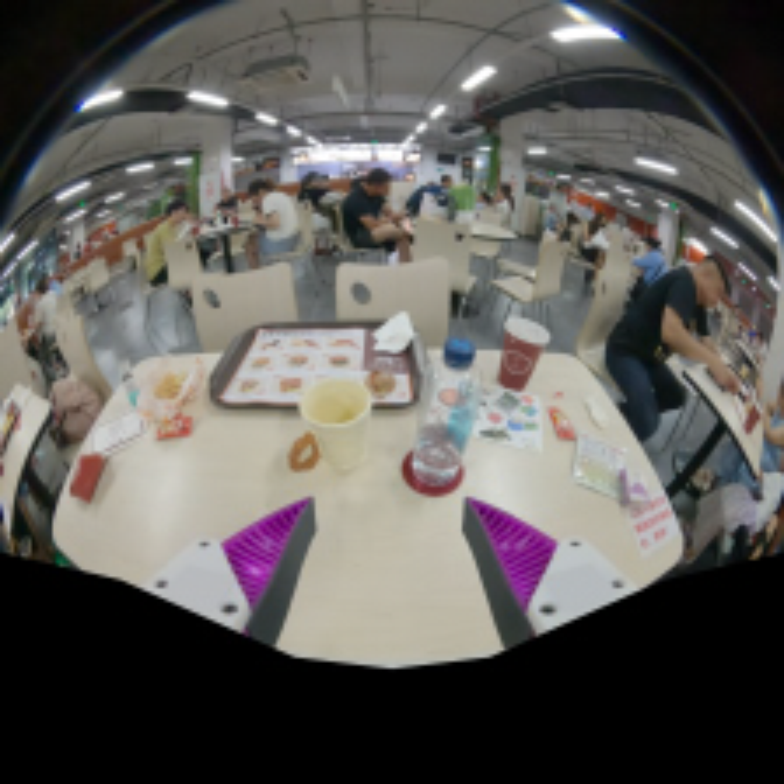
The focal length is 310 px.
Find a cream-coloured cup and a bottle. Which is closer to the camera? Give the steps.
Cream-coloured cup: pixel (337, 411), depth ≈ 43.3 cm
Bottle: pixel (453, 386), depth ≈ 30.2 cm
Depths: 30.2 < 43.3
Closer: bottle
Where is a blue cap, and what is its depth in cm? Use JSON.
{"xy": [460, 355], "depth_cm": 29.2}
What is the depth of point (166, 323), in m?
2.55
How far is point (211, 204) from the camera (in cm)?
489.6
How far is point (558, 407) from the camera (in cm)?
54.4
